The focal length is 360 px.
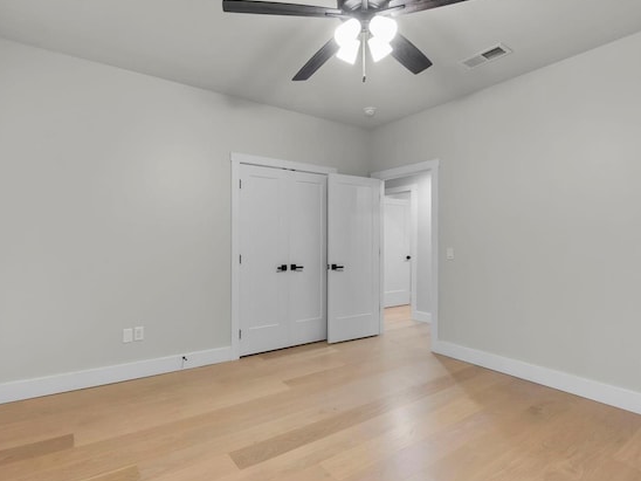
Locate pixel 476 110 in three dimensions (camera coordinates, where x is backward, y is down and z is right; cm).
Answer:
(-360, -128, 153)

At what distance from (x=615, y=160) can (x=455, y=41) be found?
1.48 metres

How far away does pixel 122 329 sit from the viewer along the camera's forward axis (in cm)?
304

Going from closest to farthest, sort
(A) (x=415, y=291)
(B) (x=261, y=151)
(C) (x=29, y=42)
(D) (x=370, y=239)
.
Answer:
(C) (x=29, y=42) → (B) (x=261, y=151) → (D) (x=370, y=239) → (A) (x=415, y=291)

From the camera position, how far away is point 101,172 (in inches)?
116

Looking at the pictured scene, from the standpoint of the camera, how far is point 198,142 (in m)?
3.44

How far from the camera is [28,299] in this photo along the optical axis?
2647mm

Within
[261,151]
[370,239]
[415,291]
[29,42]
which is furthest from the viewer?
[415,291]

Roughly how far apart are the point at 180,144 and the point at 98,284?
145cm

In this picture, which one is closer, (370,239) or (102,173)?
(102,173)

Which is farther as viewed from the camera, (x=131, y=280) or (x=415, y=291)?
(x=415, y=291)

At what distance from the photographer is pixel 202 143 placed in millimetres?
3470

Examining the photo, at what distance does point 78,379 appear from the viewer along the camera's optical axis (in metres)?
2.81

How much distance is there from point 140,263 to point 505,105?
362 cm

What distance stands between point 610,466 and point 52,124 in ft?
14.1

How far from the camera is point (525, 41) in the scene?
2706mm

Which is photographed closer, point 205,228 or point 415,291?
point 205,228

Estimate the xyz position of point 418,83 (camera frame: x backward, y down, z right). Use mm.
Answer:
(-3401, -1468, 908)

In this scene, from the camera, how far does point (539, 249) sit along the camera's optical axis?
315cm

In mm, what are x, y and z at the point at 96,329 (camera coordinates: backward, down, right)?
(-2915, 744, -1877)

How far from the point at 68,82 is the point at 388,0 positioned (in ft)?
8.32

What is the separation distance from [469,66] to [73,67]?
3.26 meters

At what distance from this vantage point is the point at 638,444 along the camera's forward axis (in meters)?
2.21
